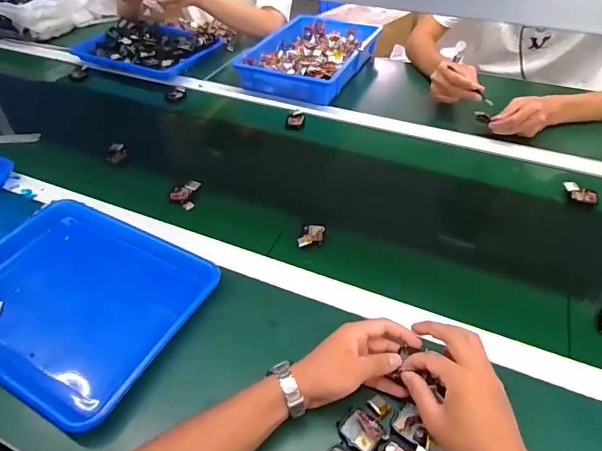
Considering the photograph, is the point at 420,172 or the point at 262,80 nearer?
the point at 420,172

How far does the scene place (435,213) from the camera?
85.3 cm

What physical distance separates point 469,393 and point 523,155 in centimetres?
58.7

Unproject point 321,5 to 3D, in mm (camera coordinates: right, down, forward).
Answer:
(125, -1320, 2543)

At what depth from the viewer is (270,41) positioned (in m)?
1.036

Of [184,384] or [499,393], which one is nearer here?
[499,393]

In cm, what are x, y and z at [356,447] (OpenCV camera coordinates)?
(5.7, 22.6, 43.6)

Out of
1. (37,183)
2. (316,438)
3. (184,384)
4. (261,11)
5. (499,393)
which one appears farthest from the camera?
(261,11)

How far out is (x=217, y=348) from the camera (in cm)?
55.3

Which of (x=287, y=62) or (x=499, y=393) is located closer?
(x=499, y=393)

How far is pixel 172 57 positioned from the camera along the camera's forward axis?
101.9cm

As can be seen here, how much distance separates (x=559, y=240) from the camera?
30.45 inches

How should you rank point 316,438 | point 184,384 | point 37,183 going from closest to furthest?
point 316,438 < point 184,384 < point 37,183

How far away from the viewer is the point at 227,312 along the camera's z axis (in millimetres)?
562

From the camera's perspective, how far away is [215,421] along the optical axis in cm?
40.9

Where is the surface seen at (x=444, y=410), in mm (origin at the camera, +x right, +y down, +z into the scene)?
(132, 171, 392)

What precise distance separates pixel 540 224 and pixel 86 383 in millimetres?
774

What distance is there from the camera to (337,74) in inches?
35.56

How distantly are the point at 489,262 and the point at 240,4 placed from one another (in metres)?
0.855

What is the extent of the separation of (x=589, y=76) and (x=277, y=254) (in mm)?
918

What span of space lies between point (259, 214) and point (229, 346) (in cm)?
28.2

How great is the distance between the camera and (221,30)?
45.10 inches

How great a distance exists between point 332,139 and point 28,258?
0.564m
